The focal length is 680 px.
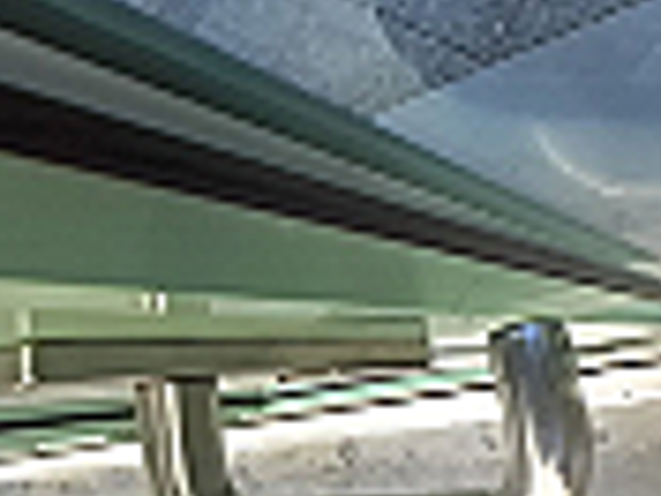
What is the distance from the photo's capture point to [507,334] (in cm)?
18.7

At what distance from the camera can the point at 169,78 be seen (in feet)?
0.382

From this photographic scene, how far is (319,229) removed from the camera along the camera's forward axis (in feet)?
0.517

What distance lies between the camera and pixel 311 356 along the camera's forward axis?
0.850 ft

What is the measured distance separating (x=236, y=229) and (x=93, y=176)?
1.39 inches

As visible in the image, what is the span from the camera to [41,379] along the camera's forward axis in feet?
0.583

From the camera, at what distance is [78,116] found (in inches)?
4.30

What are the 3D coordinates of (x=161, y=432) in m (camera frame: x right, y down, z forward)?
(-0.053, 0.059, 0.221)

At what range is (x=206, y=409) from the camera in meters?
0.218

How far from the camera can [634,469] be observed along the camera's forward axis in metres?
1.046

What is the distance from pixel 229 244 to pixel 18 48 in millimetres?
58

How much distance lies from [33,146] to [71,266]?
37 millimetres

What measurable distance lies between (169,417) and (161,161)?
12.0 centimetres

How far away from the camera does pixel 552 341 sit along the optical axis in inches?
6.98

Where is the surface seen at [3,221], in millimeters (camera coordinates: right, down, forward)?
(-52, -4, 117)

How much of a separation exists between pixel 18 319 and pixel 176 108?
91mm

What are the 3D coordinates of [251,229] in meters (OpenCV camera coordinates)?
(-0.016, -0.004, 0.143)
